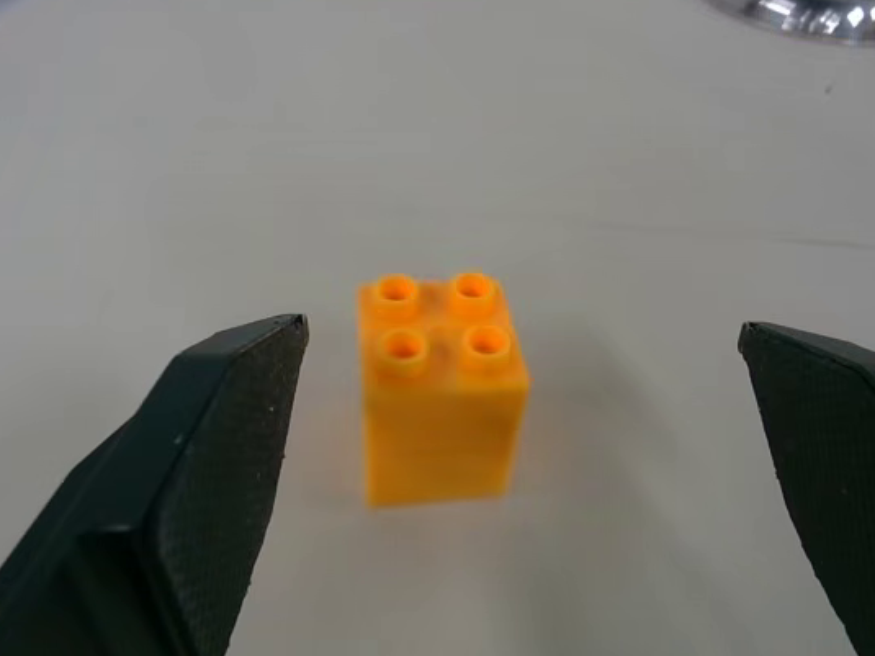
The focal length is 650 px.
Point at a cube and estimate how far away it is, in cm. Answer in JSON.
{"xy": [440, 391], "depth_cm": 12.3}
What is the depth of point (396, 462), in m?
0.132
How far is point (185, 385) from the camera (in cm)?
7.0
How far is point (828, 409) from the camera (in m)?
0.079
